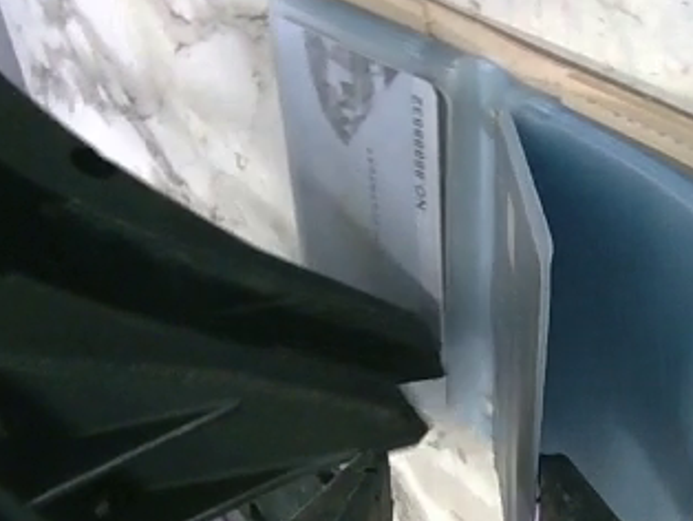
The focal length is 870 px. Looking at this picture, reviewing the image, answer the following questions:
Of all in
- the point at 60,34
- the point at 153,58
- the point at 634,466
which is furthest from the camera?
the point at 60,34

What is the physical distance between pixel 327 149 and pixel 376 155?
0.063 ft

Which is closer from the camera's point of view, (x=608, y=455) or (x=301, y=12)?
(x=608, y=455)

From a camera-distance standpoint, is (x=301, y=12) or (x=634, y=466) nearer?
(x=634, y=466)

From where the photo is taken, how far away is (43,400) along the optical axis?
179mm

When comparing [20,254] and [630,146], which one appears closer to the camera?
[630,146]

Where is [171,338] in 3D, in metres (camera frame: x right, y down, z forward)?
(-0.032, 0.015, 0.169)

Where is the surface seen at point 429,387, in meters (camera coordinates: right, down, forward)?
(0.019, 0.030, 0.201)

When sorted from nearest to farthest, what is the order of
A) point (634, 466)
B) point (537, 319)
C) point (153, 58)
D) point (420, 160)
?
point (537, 319) → point (634, 466) → point (420, 160) → point (153, 58)

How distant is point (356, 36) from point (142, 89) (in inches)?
9.23

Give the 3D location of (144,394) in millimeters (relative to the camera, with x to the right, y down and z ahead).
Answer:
(-38, 26, 174)

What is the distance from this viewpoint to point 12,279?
0.165 m

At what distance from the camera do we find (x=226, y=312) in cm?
18.6

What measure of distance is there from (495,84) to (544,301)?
53 mm

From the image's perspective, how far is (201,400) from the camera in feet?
0.567

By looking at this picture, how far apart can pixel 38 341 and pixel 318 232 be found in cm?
7.7

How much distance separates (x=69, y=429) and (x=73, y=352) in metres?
0.029

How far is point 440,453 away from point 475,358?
0.063 meters

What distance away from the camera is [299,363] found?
6.74 inches

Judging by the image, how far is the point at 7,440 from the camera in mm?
180

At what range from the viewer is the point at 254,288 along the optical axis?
0.181 metres

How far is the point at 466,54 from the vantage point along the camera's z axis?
0.170m

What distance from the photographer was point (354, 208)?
20.1 cm
